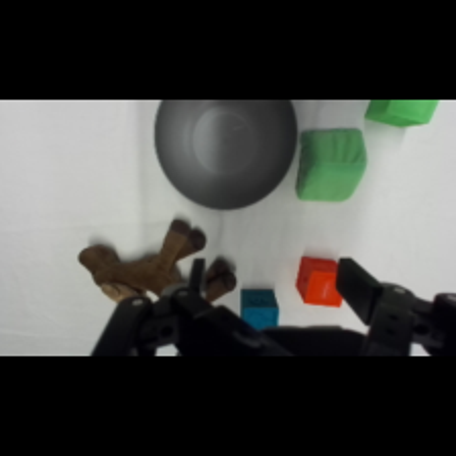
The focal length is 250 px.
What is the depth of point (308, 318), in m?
0.44
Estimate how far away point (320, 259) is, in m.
0.40
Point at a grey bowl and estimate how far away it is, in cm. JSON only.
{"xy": [220, 153], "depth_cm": 35.6}
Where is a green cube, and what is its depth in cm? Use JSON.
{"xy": [332, 167], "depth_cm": 32.5}
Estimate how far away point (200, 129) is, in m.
0.35
